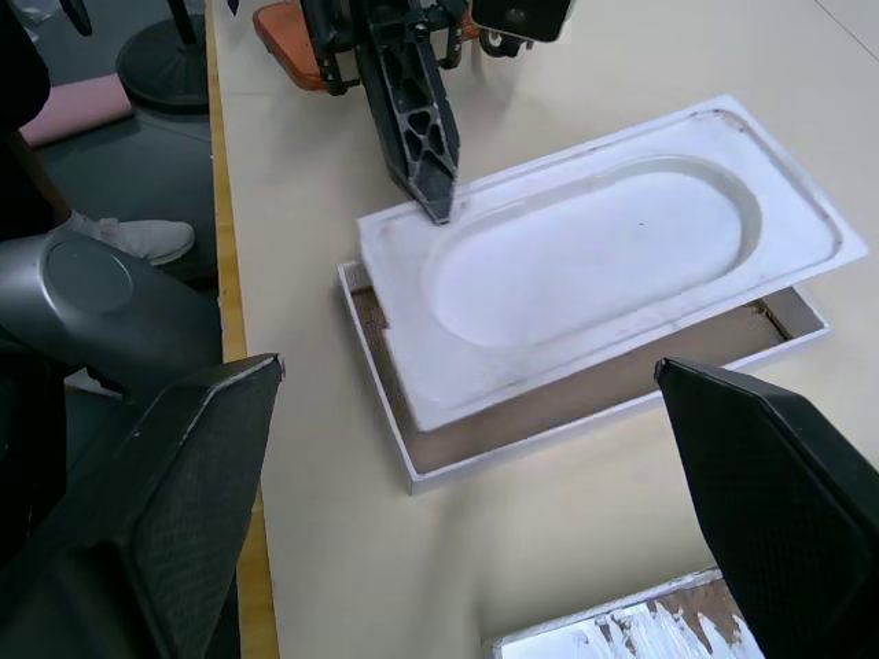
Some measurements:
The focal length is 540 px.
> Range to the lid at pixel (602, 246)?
Around 20.6 cm.
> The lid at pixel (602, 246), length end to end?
Around 16.6 cm.
